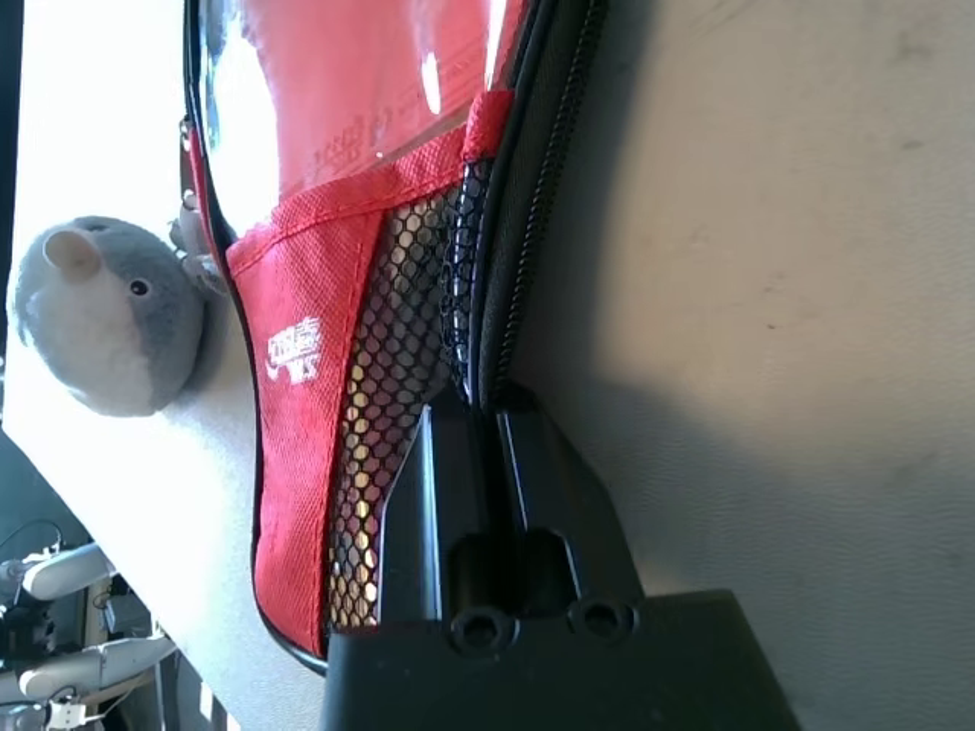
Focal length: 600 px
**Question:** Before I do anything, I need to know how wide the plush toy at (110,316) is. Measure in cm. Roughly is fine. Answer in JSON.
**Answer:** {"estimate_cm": 9}

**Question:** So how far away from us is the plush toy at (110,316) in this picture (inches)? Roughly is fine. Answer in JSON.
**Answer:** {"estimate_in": 10}

